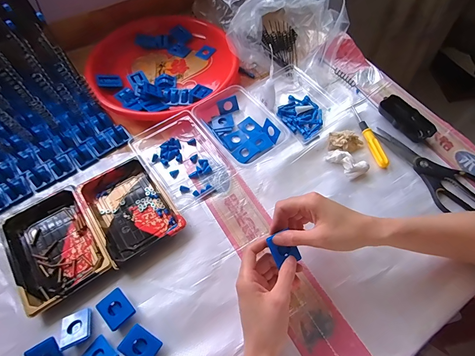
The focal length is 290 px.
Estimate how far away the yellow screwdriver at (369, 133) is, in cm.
53.2
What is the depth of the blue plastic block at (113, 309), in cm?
38.2
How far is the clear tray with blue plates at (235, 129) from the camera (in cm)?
53.0
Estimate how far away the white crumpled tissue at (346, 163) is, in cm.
49.9
